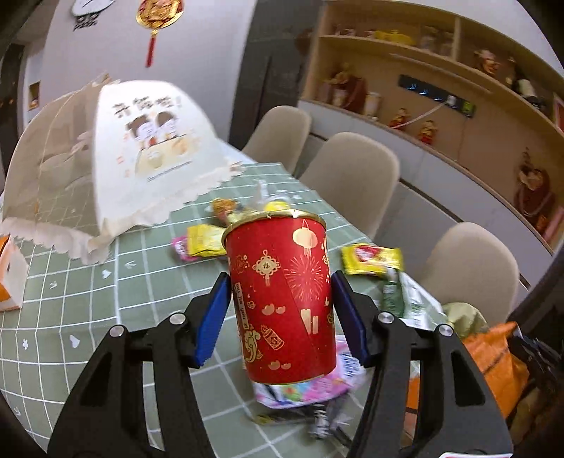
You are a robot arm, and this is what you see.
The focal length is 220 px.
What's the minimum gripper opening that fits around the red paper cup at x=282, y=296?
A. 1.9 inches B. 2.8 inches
A
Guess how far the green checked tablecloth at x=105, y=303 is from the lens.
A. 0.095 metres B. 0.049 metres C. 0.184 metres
C
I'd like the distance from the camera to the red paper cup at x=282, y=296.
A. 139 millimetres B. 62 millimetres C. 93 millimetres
C
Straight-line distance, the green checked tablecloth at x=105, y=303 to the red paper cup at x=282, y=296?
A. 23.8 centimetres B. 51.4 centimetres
A
